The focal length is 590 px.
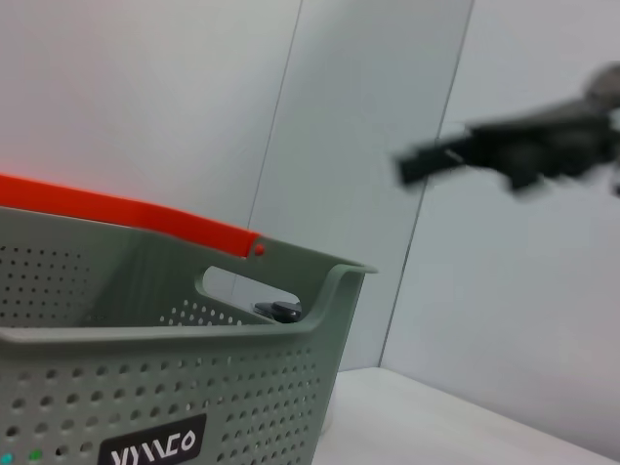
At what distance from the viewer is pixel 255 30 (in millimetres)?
604

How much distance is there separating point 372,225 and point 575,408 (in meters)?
0.375

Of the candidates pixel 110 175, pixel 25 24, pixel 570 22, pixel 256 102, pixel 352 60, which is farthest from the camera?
pixel 570 22

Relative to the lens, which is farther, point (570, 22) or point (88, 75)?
point (570, 22)

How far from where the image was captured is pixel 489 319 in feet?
2.936

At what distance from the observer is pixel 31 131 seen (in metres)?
0.453

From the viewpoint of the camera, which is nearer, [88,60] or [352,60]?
[88,60]

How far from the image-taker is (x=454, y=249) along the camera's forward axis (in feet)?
3.047

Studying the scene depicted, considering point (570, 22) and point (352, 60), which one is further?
point (570, 22)

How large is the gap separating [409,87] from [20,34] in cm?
55.4

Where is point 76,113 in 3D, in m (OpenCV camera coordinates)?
(-0.186, -0.095, 0.477)

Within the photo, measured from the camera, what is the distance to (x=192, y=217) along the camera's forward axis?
0.514m

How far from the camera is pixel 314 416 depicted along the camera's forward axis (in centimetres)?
37.5

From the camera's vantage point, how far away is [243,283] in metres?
0.680

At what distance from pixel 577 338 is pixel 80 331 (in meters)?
0.772

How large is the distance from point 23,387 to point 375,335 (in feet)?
2.524

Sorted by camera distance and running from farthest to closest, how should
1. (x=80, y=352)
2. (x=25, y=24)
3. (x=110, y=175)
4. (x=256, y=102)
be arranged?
(x=256, y=102) > (x=110, y=175) > (x=25, y=24) > (x=80, y=352)

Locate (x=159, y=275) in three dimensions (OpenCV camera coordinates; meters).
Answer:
(-0.132, 0.038, 0.521)

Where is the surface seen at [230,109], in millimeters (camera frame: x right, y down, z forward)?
(-80, -124, 600)

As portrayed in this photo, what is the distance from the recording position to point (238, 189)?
63.3cm

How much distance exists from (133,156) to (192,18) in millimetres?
138

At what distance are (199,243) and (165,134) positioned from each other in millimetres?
113

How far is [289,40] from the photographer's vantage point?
645 mm
